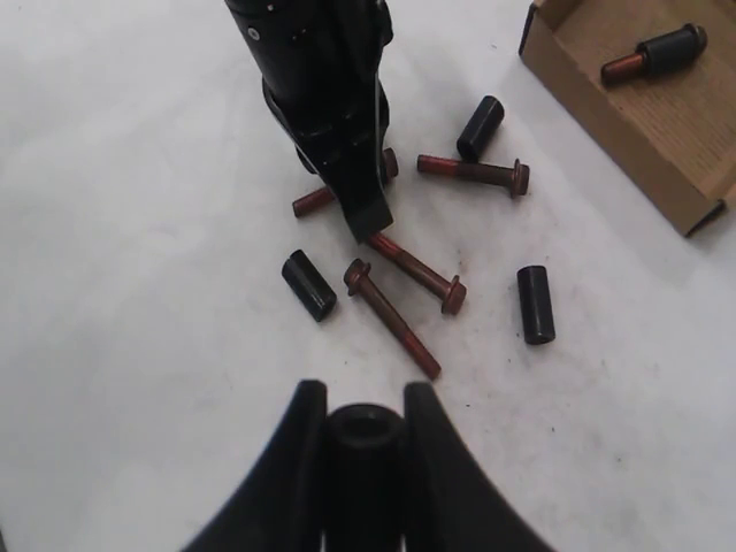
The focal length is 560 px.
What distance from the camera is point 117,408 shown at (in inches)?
12.05

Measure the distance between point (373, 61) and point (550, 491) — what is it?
0.213 metres

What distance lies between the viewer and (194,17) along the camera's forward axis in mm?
372

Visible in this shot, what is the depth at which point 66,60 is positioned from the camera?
0.373 metres

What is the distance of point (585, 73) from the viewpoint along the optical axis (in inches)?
13.39

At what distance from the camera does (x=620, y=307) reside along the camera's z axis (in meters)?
0.294

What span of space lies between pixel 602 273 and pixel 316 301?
15.1cm

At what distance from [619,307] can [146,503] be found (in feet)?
0.855

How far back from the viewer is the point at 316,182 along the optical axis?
0.336m

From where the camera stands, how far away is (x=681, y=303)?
29.1 centimetres

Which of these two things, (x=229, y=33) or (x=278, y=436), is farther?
(x=229, y=33)

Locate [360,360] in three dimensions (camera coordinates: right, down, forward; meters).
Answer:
(-0.009, 0.058, 0.299)

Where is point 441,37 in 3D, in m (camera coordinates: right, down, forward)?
(0.039, -0.131, 0.352)

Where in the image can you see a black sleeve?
(366, 442)

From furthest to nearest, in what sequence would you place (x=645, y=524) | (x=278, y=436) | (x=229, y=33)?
(x=229, y=33), (x=645, y=524), (x=278, y=436)

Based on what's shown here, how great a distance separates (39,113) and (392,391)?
282 millimetres

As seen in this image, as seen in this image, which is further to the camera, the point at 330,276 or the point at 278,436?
the point at 330,276

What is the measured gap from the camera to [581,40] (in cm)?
35.0
